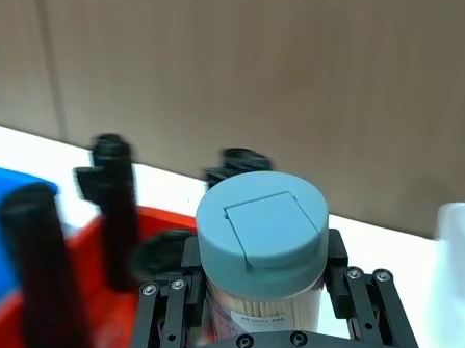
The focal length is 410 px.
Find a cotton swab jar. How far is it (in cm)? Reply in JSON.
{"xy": [261, 220], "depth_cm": 13.2}
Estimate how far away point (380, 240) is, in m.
0.494
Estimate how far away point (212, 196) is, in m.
0.143
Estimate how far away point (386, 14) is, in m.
0.418
